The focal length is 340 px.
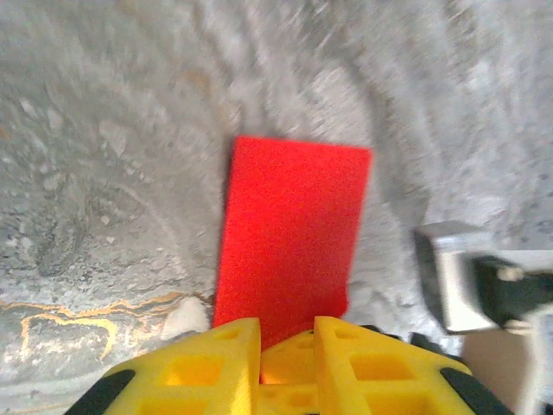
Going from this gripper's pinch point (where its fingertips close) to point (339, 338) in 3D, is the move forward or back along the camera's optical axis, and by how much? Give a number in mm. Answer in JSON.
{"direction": "back", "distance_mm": 18}

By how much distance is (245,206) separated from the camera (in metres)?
0.142

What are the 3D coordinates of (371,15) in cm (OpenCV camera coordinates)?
(4.5, -9.5, 16.7)

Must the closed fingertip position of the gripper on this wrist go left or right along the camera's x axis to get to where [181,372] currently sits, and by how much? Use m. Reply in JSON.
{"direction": "left", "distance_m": 0.022}

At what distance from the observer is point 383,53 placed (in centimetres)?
18.1

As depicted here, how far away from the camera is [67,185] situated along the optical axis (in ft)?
0.316

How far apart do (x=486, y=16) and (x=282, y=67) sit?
21.3 centimetres

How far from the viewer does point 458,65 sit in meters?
0.245

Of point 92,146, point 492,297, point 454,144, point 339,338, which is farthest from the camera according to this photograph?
point 454,144

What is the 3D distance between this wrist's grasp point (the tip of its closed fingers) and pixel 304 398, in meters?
0.058

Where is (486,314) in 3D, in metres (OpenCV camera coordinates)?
(0.081, 0.042, 0.132)

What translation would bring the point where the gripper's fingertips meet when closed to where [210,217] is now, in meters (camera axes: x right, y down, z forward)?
(-0.029, -0.031, 0.039)

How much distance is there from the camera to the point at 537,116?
42.8 cm

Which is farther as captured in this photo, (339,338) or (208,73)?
(208,73)

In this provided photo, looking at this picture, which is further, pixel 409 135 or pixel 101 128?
pixel 409 135

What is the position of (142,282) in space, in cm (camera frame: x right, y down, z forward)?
(-4.9, 2.6, 11.9)

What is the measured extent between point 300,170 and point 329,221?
0.126 feet

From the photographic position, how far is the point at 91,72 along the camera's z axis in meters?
0.093

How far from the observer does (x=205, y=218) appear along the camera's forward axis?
13.1 cm

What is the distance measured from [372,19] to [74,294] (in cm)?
17.6

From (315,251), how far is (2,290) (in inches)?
5.12

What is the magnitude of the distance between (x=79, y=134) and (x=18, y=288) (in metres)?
0.046

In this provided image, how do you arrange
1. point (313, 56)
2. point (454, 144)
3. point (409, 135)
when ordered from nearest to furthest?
point (313, 56)
point (409, 135)
point (454, 144)

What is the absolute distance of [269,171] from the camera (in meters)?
0.146

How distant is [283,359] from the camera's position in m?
0.168

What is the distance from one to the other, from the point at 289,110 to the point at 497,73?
0.844 feet

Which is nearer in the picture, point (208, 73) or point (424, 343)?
point (208, 73)
